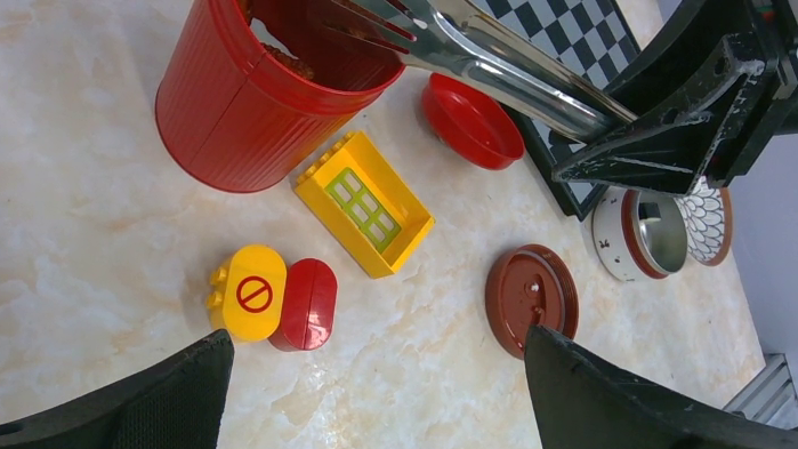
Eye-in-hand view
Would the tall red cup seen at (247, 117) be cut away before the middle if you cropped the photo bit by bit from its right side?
no

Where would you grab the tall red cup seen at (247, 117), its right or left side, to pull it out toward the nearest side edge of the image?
left

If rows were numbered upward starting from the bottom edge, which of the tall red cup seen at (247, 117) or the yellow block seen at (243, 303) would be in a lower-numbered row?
the yellow block

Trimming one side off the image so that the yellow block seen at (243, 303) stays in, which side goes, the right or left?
right

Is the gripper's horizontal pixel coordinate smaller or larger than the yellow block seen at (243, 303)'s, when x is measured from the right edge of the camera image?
smaller

